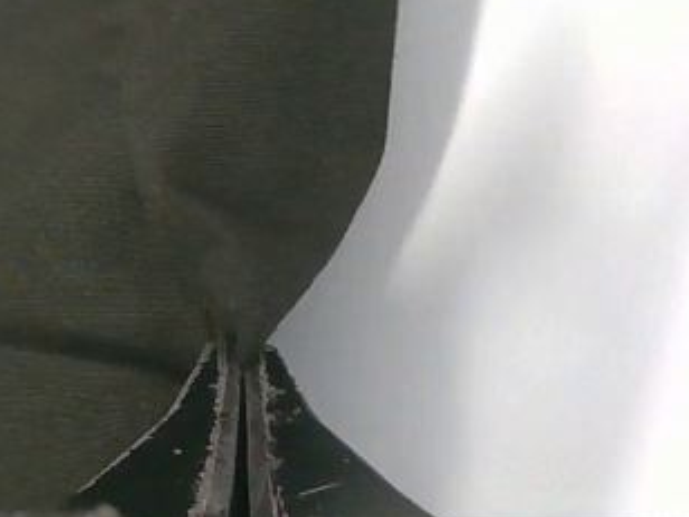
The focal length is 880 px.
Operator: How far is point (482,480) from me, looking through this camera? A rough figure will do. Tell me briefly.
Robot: The estimated depth of point (482,480) from the camera is 8 in.
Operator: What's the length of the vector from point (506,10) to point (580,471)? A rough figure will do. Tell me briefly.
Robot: The straight-line distance between point (506,10) and point (580,471) is 4 in.
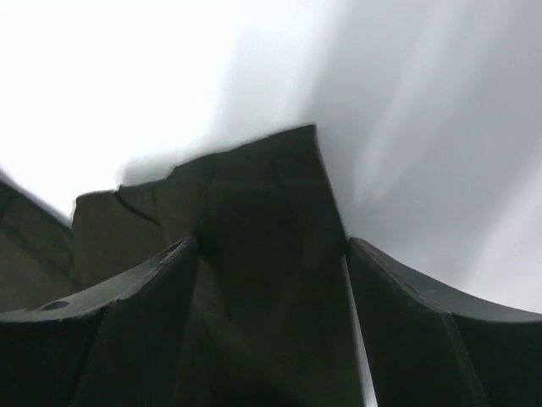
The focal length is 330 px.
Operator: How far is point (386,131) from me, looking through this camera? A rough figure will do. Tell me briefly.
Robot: The estimated depth of point (386,131) from the camera is 6 in.
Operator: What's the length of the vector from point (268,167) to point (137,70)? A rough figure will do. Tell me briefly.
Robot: The straight-line distance between point (268,167) and point (137,70) is 4 in.
